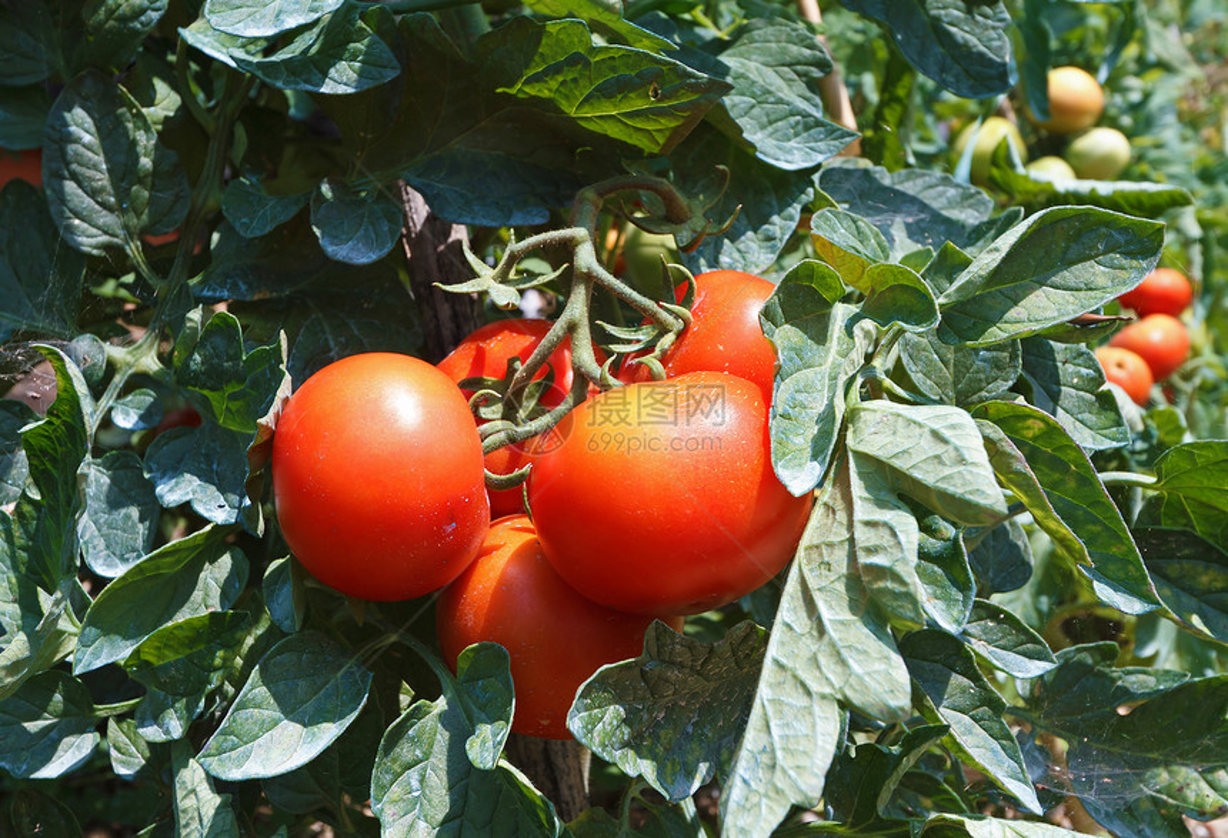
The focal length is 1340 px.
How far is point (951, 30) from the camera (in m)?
0.489
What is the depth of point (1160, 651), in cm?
61.0
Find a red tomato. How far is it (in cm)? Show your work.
Pixel: (666, 496)
Endpoints: (531, 510), (808, 496)
Size in the image = sqrt((808 - 531)^2 + (510 - 496)^2) = 277 px
Real size ≈ 7.5 cm
Depth = focal length * real size / size in the image = 1340 * 7.5 / 277 = 36.3 cm
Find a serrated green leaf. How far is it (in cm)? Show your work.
Pixel: (1047, 273)
Endpoints: (938, 327), (1161, 224)
Size in the image = sqrt((1161 - 938)^2 + (327 - 224)^2) = 246 px
Real size ≈ 6.9 cm
Depth = focal length * real size / size in the image = 1340 * 6.9 / 246 = 37.6 cm
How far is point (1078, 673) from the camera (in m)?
0.449
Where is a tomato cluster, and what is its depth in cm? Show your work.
Pixel: (586, 494)
Endpoints: (277, 516), (808, 494)
Size in the image = sqrt((808 - 277)^2 + (516 - 494)^2) = 531 px
Real size ≈ 14.7 cm
Depth = focal length * real size / size in the image = 1340 * 14.7 / 531 = 37.1 cm
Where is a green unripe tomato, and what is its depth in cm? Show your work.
Pixel: (988, 144)
Endpoints: (957, 160), (1017, 127)
Size in the image = sqrt((1017 - 957)^2 + (160 - 127)^2) = 68 px
Real size ≈ 3.6 cm
Depth = focal length * real size / size in the image = 1340 * 3.6 / 68 = 70.9 cm
